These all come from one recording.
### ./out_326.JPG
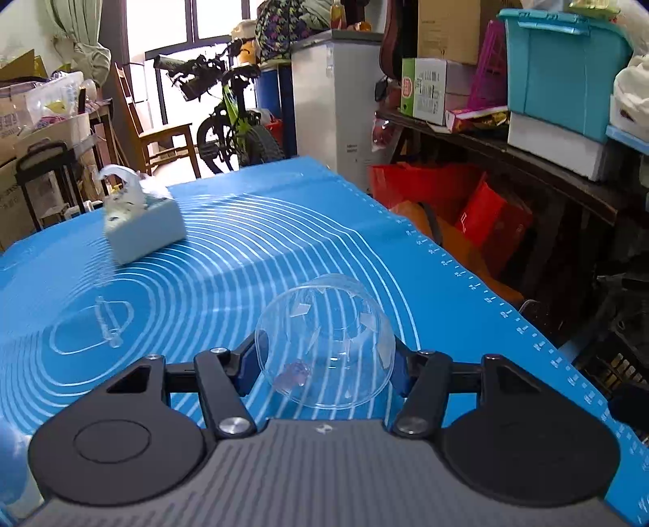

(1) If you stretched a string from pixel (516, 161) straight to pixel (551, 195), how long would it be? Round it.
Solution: Roughly 12 centimeters
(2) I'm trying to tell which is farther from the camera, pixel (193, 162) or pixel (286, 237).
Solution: Pixel (193, 162)
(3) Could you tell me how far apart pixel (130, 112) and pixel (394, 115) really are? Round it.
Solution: Roughly 145 centimeters
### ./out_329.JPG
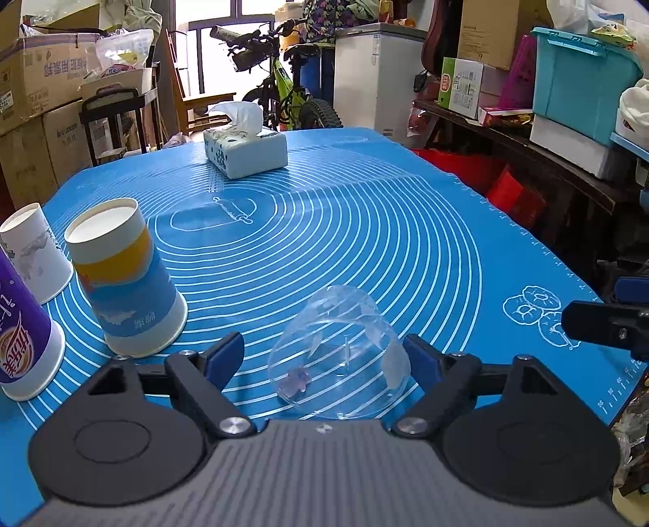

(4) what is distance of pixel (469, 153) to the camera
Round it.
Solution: Roughly 104 centimeters
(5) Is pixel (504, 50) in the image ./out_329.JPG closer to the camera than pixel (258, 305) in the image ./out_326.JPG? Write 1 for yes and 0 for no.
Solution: 0
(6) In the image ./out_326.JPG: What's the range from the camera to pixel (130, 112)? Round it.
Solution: Roughly 132 centimeters
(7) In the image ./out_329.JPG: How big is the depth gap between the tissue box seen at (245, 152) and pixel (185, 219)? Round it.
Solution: Roughly 7 centimeters
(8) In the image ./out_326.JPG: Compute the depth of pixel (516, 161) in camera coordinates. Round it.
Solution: Roughly 58 centimeters
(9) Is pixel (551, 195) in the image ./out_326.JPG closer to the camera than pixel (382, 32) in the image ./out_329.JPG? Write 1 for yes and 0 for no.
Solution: 1
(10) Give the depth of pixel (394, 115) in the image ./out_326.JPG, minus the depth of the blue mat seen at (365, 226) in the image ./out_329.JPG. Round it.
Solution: 70 centimeters
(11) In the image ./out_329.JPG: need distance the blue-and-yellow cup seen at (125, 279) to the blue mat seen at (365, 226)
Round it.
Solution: Roughly 22 centimeters
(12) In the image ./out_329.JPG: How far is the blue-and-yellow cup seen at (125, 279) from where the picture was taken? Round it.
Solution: Roughly 14 centimeters
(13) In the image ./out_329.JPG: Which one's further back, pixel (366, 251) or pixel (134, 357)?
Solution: Pixel (366, 251)
